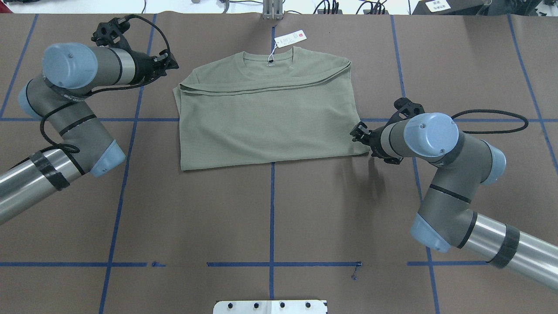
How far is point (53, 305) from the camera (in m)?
0.713
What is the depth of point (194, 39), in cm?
99.5
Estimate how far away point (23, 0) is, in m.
1.168
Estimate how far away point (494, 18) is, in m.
1.048
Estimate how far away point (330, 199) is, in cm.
81.8
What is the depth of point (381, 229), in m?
0.792
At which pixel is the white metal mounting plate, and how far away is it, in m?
(295, 306), 0.709 m
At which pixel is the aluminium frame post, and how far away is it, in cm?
(272, 9), 99.2 cm
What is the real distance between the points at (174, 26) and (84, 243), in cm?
71.2
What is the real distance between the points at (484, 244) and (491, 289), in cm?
31.4
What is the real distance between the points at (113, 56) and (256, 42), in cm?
50.8
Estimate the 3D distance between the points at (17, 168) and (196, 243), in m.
0.396
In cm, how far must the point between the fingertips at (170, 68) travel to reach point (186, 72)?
12.9
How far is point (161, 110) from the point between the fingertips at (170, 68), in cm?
13.6
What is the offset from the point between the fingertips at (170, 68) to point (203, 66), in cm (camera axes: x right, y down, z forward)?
5.7, -4.6, 13.1
